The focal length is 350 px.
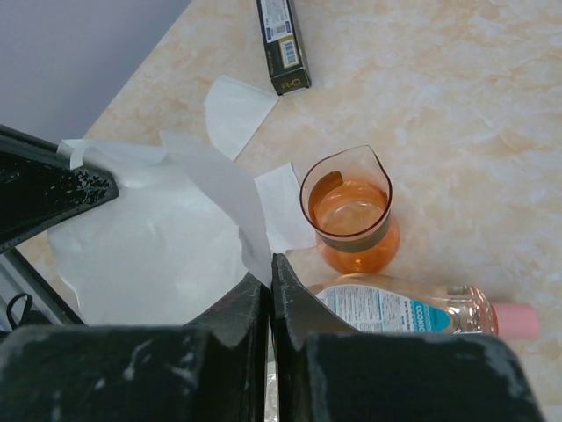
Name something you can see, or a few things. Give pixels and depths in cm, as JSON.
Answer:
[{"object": "small dark box", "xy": [283, 45], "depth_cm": 45.6}]

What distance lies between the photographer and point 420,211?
375mm

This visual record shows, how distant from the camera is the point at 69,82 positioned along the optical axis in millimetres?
568

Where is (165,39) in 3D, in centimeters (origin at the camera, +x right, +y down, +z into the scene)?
(-20.1, -30.4, 59.5)

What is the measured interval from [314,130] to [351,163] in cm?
17.4

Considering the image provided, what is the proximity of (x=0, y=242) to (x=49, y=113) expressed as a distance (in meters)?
0.548

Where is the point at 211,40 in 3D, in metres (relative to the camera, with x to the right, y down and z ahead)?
(-0.114, -0.283, 0.561)

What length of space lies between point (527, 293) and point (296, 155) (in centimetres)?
28.7

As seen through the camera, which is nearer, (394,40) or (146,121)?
(394,40)

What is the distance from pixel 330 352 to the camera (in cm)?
3.2

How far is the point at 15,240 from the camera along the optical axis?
0.435ft

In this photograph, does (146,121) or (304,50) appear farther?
(146,121)

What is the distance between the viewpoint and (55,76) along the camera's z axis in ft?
1.797

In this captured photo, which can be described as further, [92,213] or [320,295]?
[320,295]

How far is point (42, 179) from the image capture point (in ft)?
0.430

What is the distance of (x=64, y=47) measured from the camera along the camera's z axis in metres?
0.538

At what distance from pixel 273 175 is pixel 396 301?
0.218m

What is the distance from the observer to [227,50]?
21.33 inches
